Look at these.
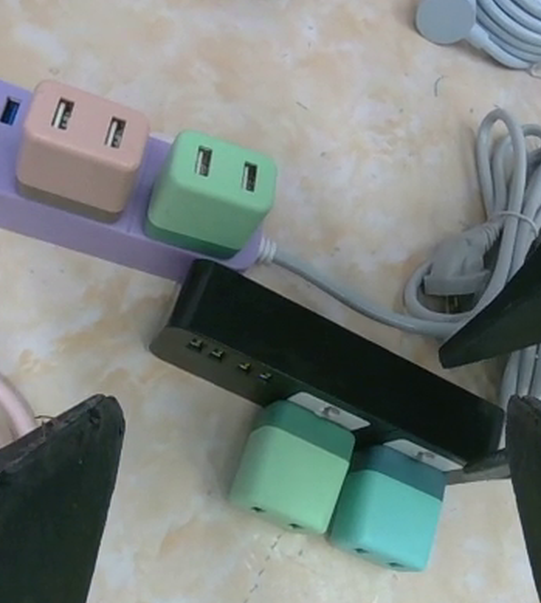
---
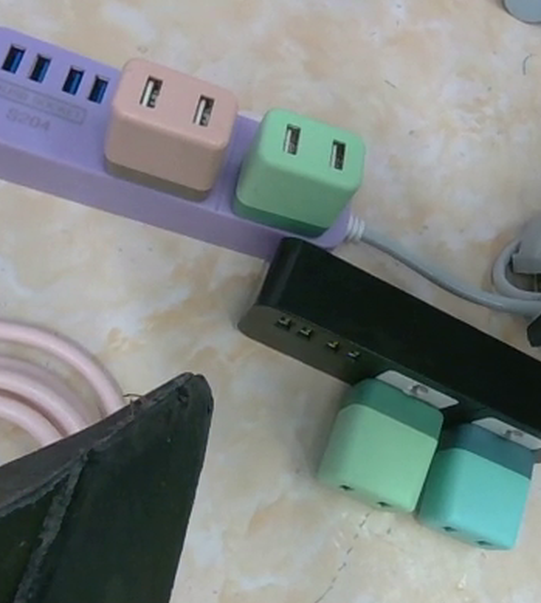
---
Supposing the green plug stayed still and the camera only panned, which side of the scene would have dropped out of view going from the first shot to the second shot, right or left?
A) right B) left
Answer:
A) right
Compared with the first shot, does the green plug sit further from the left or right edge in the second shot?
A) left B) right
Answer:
A) left
